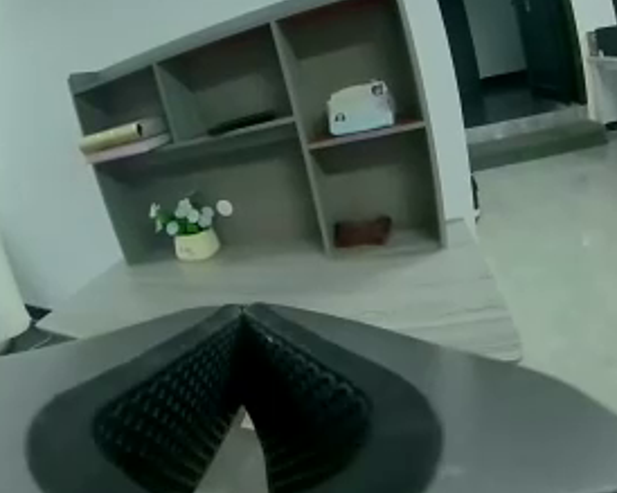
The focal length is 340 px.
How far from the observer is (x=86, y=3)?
2.137 ft

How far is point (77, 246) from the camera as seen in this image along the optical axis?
42.99 inches

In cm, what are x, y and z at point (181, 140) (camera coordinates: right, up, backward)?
(-28.6, 22.9, -70.3)

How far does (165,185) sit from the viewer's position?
0.902 m

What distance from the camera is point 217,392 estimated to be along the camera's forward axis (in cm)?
10.3

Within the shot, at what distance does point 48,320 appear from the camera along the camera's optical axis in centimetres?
69.1

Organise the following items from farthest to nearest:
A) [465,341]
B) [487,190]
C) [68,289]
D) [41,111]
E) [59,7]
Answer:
[487,190]
[68,289]
[41,111]
[59,7]
[465,341]

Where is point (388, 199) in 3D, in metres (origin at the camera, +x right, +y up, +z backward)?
(0.186, 0.104, -0.793)

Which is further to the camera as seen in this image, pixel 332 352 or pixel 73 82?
pixel 73 82

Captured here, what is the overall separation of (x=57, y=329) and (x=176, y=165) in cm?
50.6

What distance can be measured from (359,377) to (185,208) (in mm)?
809

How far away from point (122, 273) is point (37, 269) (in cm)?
73.6

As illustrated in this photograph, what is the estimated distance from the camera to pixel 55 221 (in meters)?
1.068

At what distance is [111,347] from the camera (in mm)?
81

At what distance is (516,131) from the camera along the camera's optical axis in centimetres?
293.4

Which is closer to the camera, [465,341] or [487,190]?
[465,341]

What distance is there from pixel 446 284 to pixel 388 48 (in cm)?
47.3

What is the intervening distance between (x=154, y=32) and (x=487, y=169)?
283.7 centimetres

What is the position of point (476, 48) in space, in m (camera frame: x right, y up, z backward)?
(2.008, 2.096, -3.303)

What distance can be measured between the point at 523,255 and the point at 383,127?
149.1 cm

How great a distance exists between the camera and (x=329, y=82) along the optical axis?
2.232 feet

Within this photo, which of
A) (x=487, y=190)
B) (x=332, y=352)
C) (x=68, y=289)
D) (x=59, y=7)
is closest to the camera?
(x=332, y=352)
